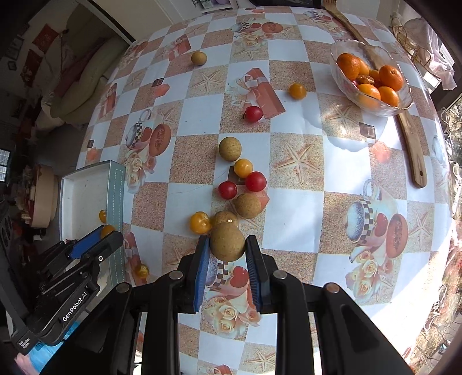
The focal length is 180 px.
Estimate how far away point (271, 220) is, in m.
0.18
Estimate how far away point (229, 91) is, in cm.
21.7
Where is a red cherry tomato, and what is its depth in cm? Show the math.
Location: (227, 189)
Edge pixels: (226, 181), (229, 199)
Size in pixels = √((229 − 226)² + (199 − 181)²) = 18 px
Real size ≈ 1.9 cm
Depth = focal length × real size ÷ size in pixels = 180 × 1.9 ÷ 18 = 19.0 cm
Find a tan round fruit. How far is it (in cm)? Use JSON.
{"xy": [227, 238], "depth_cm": 10.8}
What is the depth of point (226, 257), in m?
0.11
